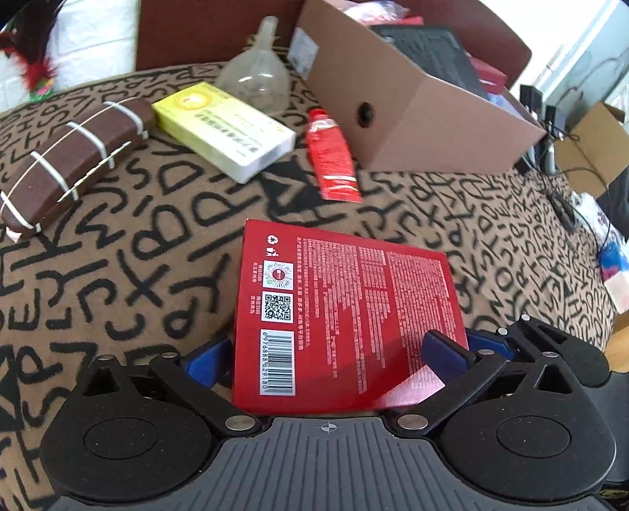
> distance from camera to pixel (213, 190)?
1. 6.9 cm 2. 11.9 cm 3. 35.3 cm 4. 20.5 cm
4.
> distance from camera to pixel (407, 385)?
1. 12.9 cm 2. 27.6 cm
1.
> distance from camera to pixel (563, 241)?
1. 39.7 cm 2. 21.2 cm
1.
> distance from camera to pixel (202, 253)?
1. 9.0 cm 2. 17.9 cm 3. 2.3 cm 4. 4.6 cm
2.
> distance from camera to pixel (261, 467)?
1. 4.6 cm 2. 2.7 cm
1.
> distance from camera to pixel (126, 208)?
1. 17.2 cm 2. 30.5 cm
1.
